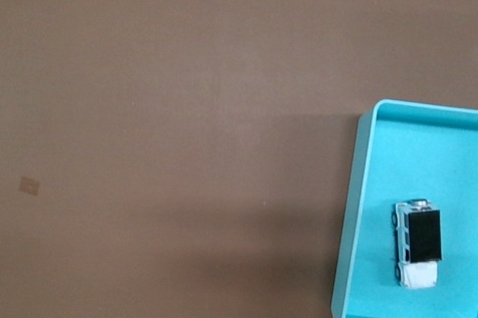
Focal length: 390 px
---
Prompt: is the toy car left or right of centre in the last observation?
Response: Right.

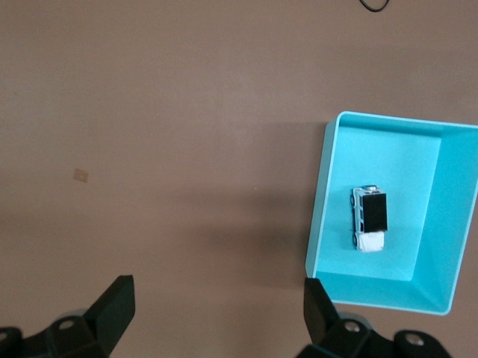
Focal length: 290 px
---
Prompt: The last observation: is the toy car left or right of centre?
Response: Right.

